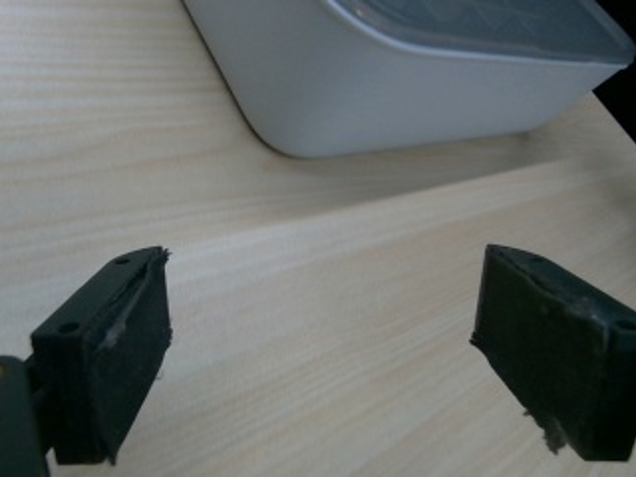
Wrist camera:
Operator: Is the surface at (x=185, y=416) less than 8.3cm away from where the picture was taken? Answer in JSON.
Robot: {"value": false}
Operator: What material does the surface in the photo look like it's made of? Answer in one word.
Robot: Wood
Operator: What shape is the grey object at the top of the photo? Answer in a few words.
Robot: Box-like with rounded corners
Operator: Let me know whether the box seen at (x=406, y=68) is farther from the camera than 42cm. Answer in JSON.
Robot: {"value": false}
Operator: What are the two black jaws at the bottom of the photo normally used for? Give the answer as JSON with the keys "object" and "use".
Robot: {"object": "gripper jaws", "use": "grasping and holding objects"}
